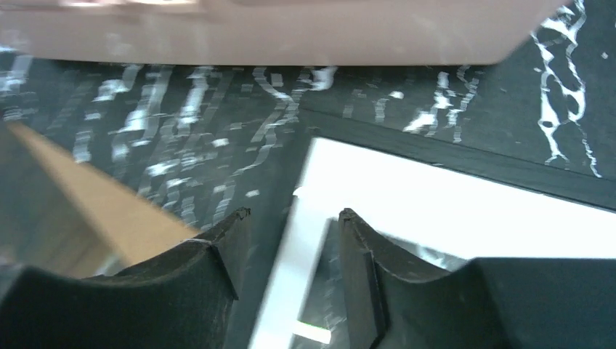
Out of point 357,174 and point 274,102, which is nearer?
point 357,174

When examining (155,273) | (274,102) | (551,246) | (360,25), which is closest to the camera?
(155,273)

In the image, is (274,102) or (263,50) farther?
(274,102)

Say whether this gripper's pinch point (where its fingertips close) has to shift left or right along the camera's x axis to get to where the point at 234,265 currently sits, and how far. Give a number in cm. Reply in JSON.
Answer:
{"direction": "left", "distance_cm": 2.0}

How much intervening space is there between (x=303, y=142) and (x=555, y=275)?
0.201 m

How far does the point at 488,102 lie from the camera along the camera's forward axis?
0.691 ft

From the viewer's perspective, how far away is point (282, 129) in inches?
9.32

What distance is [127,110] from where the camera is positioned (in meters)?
0.268

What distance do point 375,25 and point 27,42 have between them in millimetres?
262

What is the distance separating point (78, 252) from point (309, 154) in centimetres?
20.6

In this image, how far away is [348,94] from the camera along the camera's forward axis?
0.758 ft

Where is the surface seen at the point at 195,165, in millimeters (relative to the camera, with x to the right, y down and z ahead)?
(-88, -10, 247)

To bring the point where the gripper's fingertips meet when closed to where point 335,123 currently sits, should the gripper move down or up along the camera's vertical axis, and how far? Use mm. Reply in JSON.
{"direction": "up", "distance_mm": 56}

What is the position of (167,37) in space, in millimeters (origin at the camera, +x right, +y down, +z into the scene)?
(-87, -86, 193)

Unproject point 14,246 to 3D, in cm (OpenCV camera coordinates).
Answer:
(-25.2, 5.9, 26.8)

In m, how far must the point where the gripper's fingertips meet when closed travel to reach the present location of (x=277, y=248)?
0.076

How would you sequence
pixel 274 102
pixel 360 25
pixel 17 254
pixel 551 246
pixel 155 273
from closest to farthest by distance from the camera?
pixel 155 273 → pixel 360 25 → pixel 551 246 → pixel 274 102 → pixel 17 254

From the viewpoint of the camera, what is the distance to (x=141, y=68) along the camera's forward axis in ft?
0.891

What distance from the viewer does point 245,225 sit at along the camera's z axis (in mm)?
140

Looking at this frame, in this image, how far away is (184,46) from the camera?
0.207 metres

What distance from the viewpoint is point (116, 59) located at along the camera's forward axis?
0.248 meters

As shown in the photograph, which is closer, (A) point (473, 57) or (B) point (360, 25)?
(B) point (360, 25)

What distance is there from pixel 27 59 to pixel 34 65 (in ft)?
0.037

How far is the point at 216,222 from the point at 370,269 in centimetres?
18.0

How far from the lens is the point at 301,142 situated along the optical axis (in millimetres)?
229

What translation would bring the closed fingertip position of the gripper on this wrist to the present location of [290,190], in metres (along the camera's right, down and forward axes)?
(-0.005, -0.009, 0.075)

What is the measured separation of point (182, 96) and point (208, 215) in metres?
0.102
